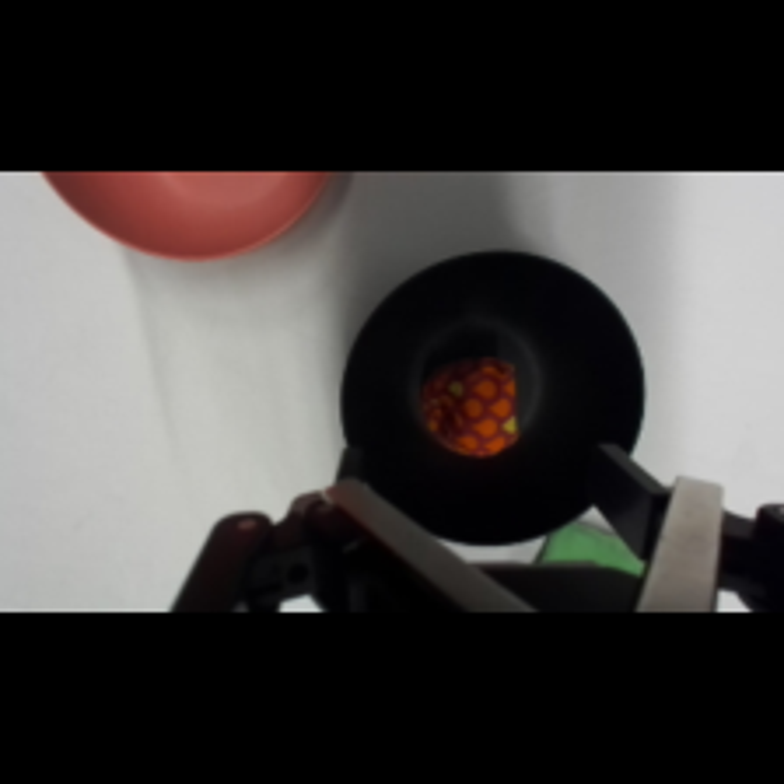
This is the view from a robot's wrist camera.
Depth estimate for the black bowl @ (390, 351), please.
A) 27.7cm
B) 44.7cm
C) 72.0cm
A
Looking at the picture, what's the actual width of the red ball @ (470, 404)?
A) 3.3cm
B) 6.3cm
B
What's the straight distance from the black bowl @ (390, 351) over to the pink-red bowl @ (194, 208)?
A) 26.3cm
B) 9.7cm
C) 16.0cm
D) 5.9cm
C
